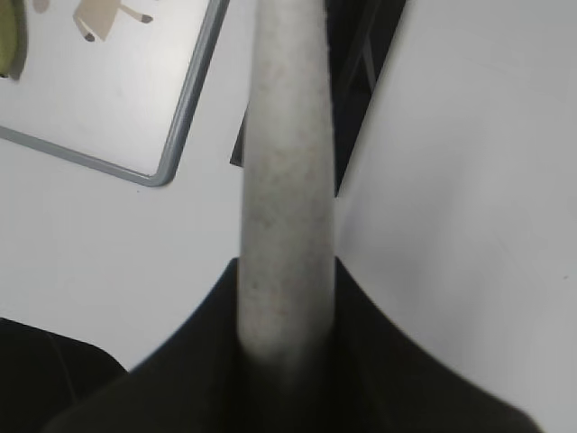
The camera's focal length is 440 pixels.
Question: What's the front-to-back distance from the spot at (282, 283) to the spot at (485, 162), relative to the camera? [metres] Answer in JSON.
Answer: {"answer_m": 0.232}

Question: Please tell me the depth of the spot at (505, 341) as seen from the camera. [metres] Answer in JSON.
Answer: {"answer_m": 0.327}

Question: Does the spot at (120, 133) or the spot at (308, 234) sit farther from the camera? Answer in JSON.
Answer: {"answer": "spot at (120, 133)"}

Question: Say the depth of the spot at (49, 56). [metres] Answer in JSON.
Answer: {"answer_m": 0.286}

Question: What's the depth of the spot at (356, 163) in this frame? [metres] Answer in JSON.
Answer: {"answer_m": 0.306}

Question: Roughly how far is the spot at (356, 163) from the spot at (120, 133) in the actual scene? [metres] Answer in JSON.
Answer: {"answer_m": 0.160}

